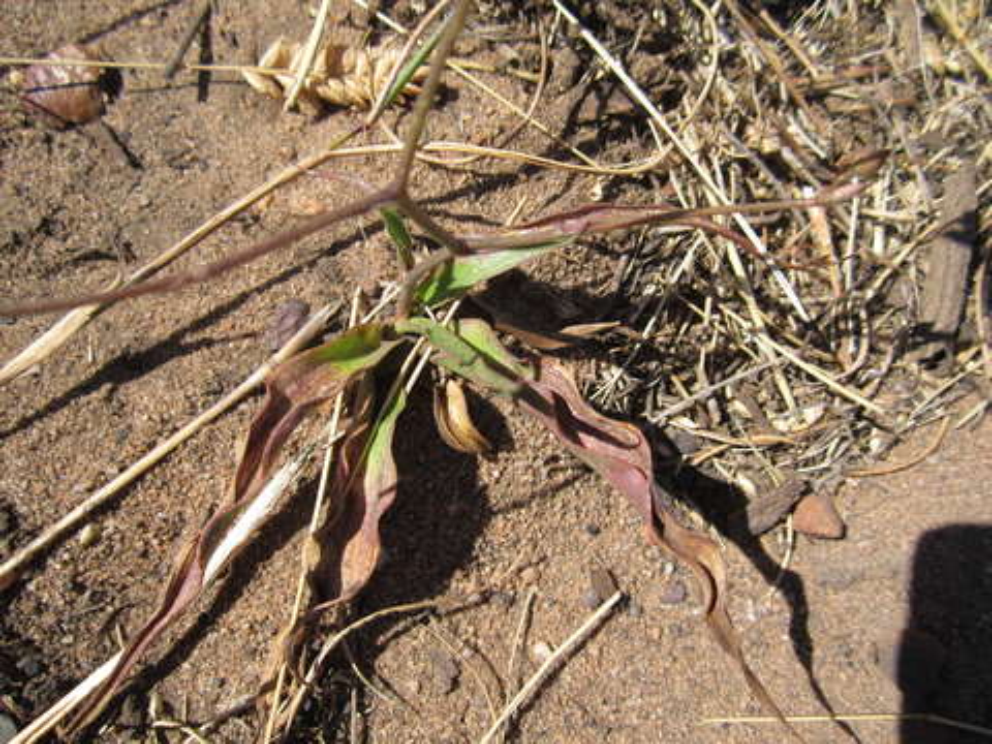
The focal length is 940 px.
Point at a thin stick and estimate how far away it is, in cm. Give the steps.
Location: (906, 463)
Edges: (846, 476), (949, 428)
Size in the image = √((949 - 846)² + (476 - 428)²) = 114 px
True size ≈ 3.0 cm
Distance from the camera = focal length × true size / size in the image = 940 × 3.0 / 114 = 24.7 cm
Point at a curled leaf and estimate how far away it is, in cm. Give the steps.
Location: (246, 486)
Edges: (77, 730), (366, 325)
Size in the image = √((366 - 77)² + (730 - 325)²) = 498 px
True size ≈ 10.6 cm
Distance from the camera = focal length × true size / size in the image = 940 × 10.6 / 498 = 20.0 cm
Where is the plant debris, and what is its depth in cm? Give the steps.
Location: (331, 73)
Edges: (242, 73), (424, 75)
Size in the image = √((424 - 242)² + (75 - 73)²) = 182 px
True size ≈ 4.3 cm
Distance from the camera = focal length × true size / size in the image = 940 × 4.3 / 182 = 22.2 cm
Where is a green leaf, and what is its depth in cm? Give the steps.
Location: (476, 271)
Edges: (416, 294), (571, 238)
Size in the image = √((571 - 416)² + (294 - 238)²) = 165 px
True size ≈ 3.6 cm
Distance from the camera = focal length × true size / size in the image = 940 × 3.6 / 165 = 20.5 cm
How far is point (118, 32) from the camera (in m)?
0.223
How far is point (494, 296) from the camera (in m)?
0.223
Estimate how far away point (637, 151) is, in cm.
23.4
